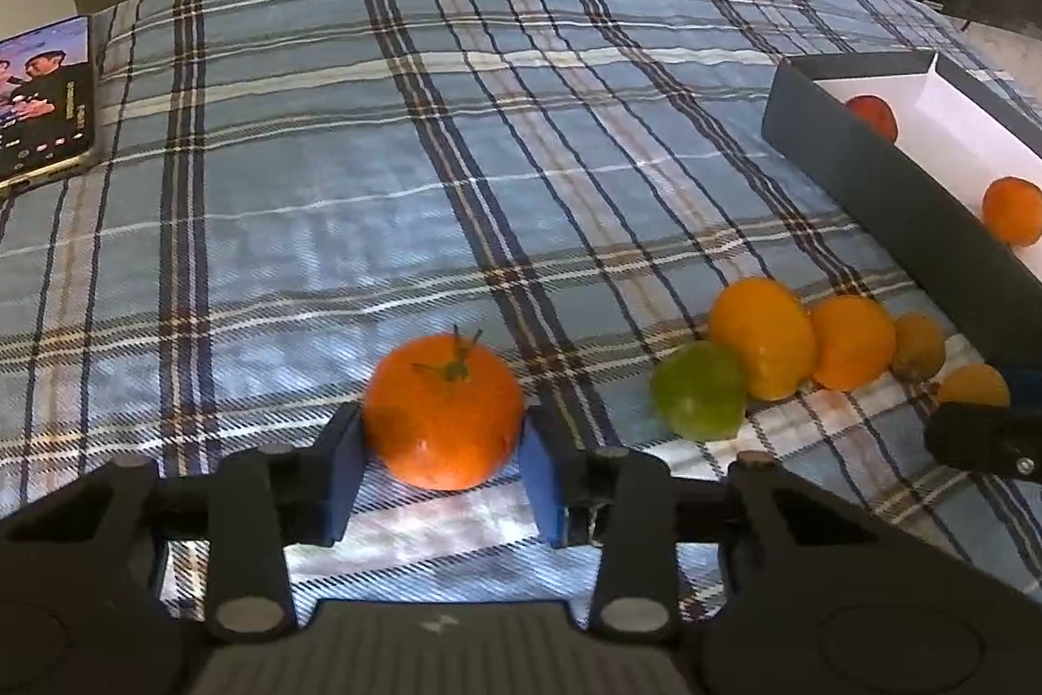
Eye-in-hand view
distant one of the phone at column 26, row 132, the green fruit at column 699, row 384 - The phone.
the tangerine at column 443, row 405 depth (from camera) - 13.6 centimetres.
the tangerine at column 443, row 405_width - 3.5 centimetres.
